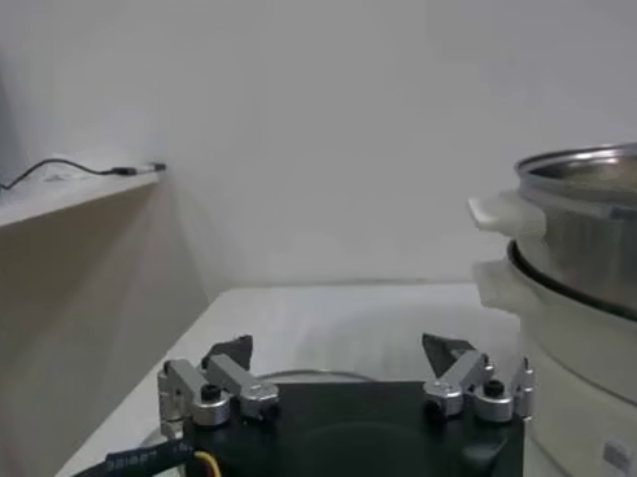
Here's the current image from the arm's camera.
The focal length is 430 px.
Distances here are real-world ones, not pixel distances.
1. Distance between point (367, 128) and point (104, 169) please
Round it.
around 45 centimeters
2. Distance between point (238, 121) and point (318, 345) please
Round it.
around 37 centimeters
3. Distance between point (533, 25) and point (118, 169) please
Round it.
around 63 centimeters
4. Looking at this photo, is point (104, 169) farther from the camera than point (533, 25)? Answer yes or no.
yes
